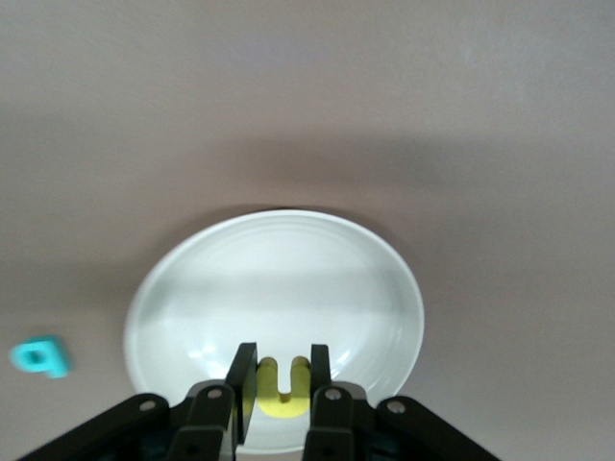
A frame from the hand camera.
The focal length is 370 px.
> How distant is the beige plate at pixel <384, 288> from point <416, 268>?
1.2 inches
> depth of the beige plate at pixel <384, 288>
10.4 inches
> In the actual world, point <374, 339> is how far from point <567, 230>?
6.7 inches
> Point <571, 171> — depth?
10.4 inches
